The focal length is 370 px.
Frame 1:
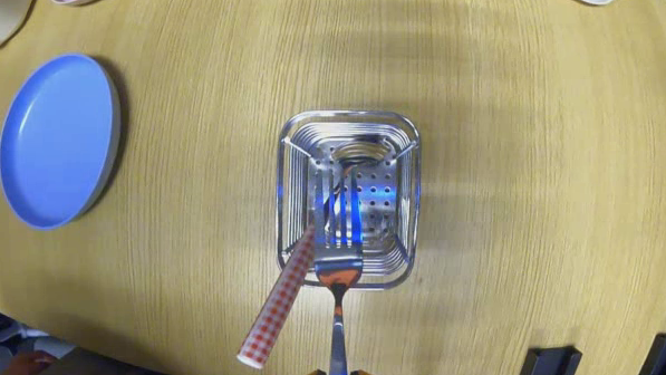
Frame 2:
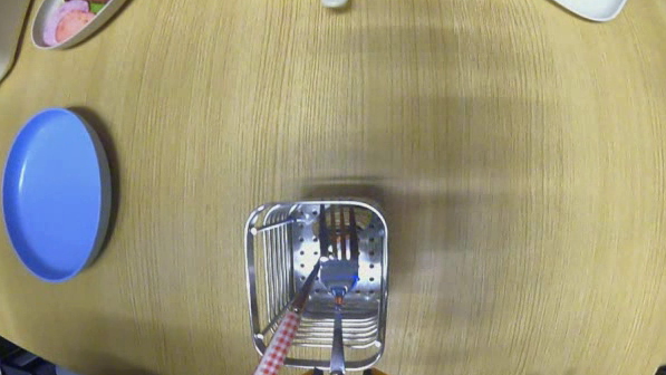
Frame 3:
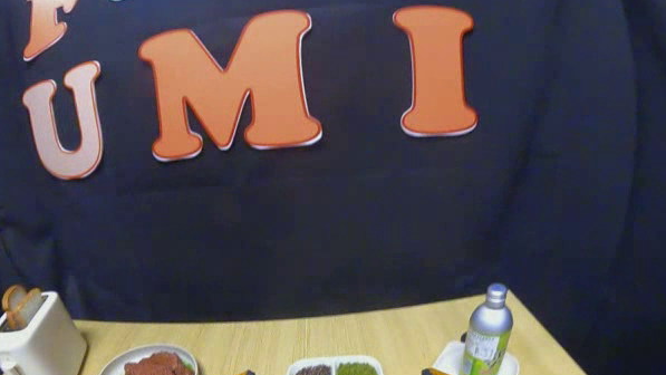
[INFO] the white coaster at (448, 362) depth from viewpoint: 495mm
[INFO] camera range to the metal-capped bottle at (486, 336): 397mm
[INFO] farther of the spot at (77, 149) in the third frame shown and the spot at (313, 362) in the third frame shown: the spot at (77, 149) in the third frame shown
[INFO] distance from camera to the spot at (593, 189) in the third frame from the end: 262mm
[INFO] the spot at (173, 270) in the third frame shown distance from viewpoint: 790mm
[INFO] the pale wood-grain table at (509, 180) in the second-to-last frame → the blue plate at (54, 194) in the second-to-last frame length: 456mm
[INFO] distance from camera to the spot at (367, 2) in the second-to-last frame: 279mm
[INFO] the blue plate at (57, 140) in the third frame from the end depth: 316mm
